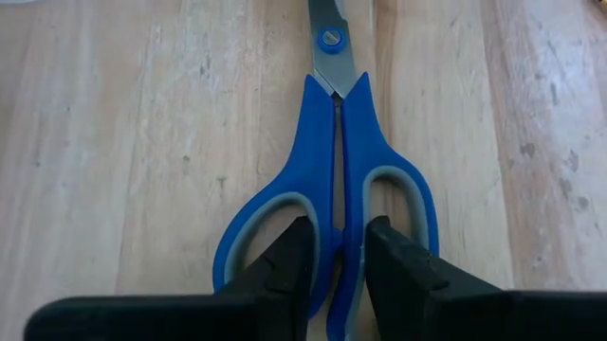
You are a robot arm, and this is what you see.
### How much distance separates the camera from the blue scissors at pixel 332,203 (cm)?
Roughly 8.8 cm

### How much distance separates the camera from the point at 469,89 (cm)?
Roughly 9.2 cm

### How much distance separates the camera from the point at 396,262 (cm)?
Roughly 7.2 cm

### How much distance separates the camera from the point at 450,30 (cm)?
Roughly 9.2 cm

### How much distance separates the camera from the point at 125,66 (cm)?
Roughly 9.0 cm

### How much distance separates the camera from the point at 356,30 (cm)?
Roughly 9.3 cm

